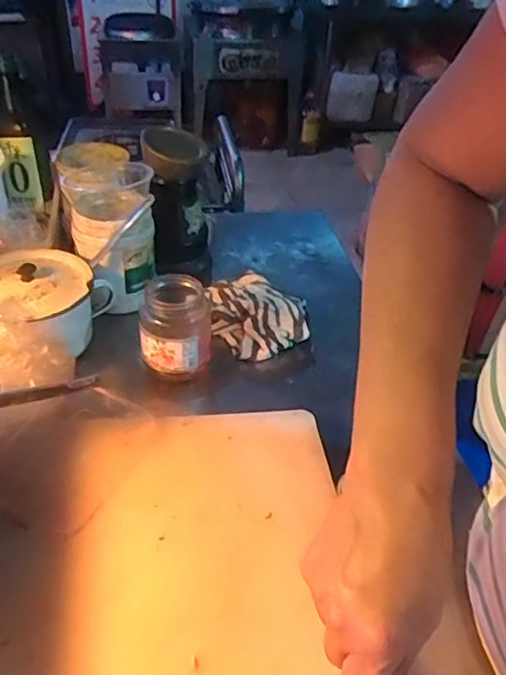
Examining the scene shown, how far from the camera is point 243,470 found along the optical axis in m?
0.577

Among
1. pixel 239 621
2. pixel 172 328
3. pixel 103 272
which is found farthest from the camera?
pixel 103 272

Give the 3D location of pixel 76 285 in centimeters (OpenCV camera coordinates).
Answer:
(-21.2, -6.2, 69.4)

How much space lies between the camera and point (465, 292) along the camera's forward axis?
356 millimetres

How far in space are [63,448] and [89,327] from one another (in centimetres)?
24.4

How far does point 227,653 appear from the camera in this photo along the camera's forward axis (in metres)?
0.436

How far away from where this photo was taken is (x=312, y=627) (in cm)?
45.7

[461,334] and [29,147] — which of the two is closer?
[461,334]

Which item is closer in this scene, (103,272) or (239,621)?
(239,621)

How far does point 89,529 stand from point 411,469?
1.023 ft

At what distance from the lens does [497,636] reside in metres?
0.391

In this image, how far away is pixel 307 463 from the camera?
22.97 inches

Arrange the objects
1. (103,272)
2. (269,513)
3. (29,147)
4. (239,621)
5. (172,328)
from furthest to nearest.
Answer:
(29,147), (103,272), (172,328), (269,513), (239,621)

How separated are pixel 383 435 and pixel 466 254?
0.118 metres

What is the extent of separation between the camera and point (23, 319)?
2.106 ft

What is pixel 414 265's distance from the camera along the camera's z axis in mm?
360

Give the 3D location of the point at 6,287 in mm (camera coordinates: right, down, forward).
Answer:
(-285, -57, 664)

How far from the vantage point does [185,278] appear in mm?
697

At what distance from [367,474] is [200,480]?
0.264 meters

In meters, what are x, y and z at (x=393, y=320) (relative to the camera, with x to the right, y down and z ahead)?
(0.087, -0.010, 0.366)

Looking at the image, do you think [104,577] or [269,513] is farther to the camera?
[269,513]

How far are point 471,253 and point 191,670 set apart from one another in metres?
0.355

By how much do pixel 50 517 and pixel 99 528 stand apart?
0.048 meters
